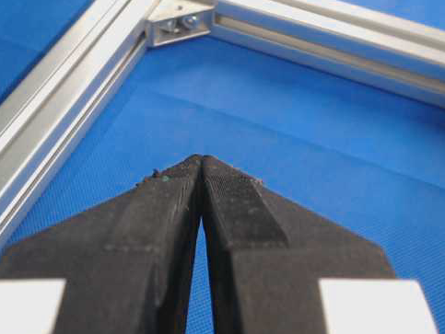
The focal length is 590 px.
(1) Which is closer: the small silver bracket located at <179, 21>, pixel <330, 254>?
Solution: Pixel <330, 254>
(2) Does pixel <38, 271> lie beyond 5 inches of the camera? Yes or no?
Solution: No
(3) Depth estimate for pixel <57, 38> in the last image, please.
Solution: 13.3 inches
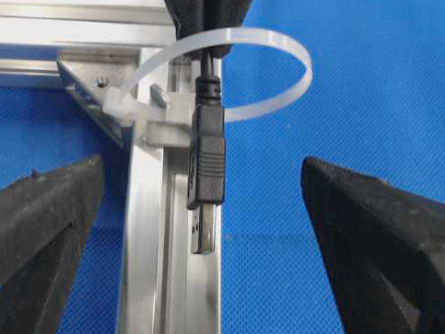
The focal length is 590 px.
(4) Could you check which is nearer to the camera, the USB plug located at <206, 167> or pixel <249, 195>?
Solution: The USB plug located at <206, 167>
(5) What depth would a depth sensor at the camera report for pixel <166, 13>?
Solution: 8.4 inches
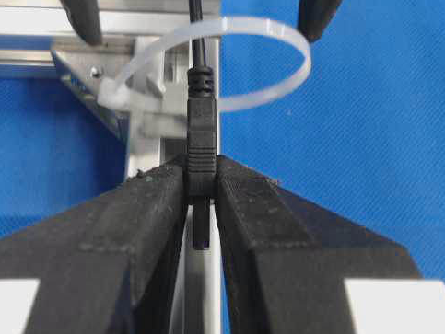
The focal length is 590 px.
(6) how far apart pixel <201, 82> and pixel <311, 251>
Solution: 3.5 inches
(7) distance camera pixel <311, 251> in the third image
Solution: 3.0 inches
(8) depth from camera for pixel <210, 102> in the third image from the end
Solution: 12.4 inches
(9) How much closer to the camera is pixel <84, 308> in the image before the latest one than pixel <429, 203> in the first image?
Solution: 3.7 inches
